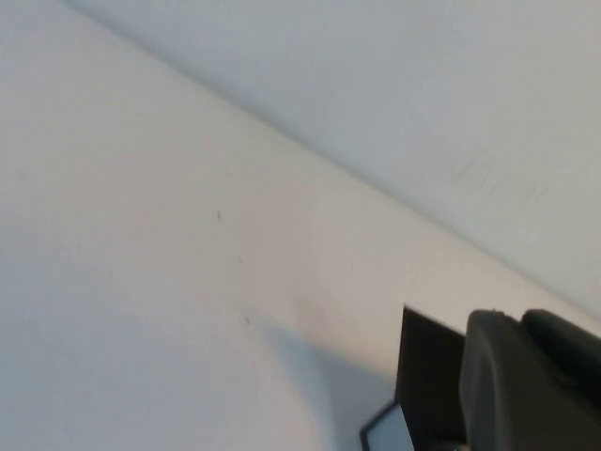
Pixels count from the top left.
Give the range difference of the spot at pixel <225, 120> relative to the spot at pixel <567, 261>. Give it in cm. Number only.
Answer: -16.2
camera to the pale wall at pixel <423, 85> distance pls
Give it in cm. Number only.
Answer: 60.9
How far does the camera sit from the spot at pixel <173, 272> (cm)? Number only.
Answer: 34.9
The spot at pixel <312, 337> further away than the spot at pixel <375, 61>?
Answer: No.
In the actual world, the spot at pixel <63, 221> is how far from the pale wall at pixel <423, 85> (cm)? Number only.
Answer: 41.5
